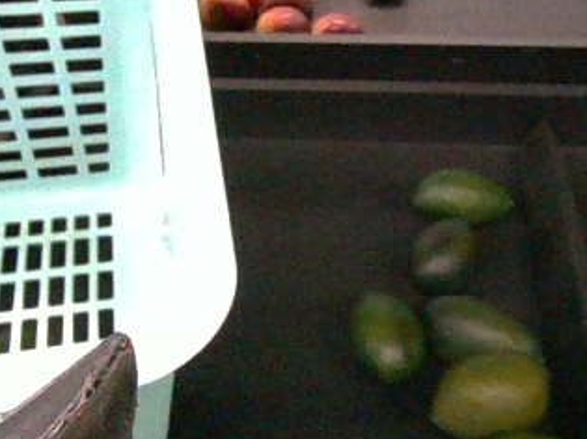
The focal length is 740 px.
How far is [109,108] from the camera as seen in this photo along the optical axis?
46.9 centimetres

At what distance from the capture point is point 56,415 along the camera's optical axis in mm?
85

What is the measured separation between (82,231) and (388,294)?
0.249m

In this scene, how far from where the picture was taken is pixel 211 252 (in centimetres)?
23.8

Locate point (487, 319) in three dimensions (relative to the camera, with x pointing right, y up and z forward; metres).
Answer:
(0.151, -0.077, 0.566)

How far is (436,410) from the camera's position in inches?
20.34

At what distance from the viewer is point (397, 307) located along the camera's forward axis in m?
0.578

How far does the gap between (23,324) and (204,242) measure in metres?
0.241

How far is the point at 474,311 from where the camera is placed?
0.574 meters

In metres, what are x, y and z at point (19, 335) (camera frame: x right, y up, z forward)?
(-0.152, -0.065, 0.435)

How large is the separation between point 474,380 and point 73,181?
30.2 centimetres

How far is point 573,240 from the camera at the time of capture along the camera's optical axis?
585mm

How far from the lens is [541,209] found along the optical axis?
2.206 feet

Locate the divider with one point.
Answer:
(550, 229)

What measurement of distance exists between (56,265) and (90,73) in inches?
4.68
